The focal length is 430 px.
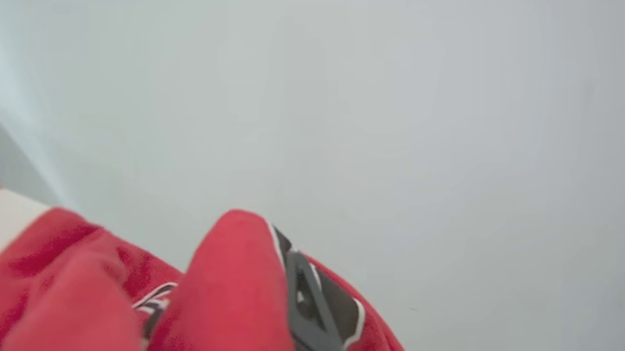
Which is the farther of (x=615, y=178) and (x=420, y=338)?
(x=420, y=338)

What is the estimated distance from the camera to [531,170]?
1.823ft

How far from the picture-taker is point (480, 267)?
2.031 ft

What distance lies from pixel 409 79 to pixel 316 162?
17.8 cm

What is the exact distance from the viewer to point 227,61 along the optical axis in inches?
26.03

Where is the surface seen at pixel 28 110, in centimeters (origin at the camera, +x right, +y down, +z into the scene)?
(-59.3, -13.8, 86.0)

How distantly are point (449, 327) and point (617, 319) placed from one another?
0.224 meters

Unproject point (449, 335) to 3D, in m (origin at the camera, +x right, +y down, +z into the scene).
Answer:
(0.223, 0.261, 0.672)

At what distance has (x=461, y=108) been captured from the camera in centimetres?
56.4

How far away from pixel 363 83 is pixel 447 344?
438 mm

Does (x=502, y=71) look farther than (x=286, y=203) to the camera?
No

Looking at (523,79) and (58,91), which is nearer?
(523,79)

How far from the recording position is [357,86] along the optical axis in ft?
1.977

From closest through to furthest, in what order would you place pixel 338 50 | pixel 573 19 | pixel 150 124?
pixel 573 19
pixel 338 50
pixel 150 124

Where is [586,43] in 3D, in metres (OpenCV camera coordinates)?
(0.297, -0.142, 0.498)

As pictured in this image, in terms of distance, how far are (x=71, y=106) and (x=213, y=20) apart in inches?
14.57

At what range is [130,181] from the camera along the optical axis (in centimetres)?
81.9

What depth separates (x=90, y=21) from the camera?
2.393 feet

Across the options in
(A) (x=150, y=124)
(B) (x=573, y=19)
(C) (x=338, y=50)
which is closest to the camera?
(B) (x=573, y=19)

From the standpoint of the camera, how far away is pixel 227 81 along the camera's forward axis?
67.2 cm

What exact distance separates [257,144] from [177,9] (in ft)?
0.764

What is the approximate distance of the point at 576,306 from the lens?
587mm

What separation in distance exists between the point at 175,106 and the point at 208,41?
0.419 feet
